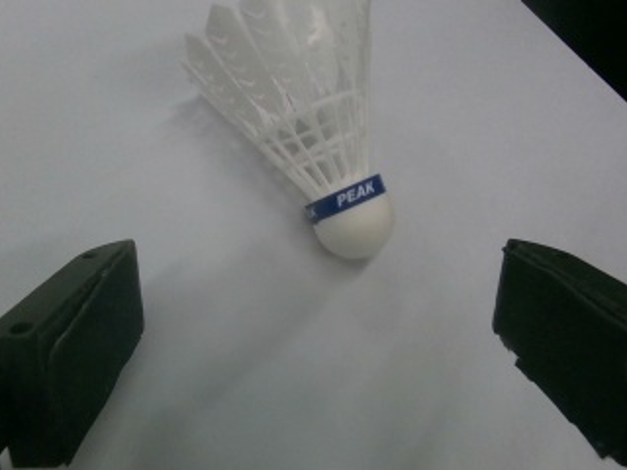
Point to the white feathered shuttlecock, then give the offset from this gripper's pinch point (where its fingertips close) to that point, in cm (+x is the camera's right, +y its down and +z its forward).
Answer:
(322,128), offset (0.3, -3.9, 1.3)

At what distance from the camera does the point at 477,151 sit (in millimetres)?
205

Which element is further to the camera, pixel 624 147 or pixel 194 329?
pixel 624 147

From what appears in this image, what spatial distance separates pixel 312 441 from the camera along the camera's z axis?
11.7 centimetres

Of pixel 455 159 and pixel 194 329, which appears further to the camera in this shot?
pixel 455 159

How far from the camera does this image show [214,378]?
11.3cm

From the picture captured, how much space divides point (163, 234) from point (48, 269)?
32mm

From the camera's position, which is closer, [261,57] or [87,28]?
[261,57]

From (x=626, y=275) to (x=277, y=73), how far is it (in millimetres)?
193

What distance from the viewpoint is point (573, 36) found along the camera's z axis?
30.3 cm

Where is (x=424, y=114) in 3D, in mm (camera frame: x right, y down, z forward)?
(50, -55, 200)

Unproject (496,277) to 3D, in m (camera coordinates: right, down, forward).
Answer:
(0.072, 0.017, 0.175)

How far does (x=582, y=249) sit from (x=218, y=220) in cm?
17.1

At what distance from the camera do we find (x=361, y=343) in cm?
13.7

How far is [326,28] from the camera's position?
117mm

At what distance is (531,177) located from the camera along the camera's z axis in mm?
214

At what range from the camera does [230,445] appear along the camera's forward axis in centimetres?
10.8
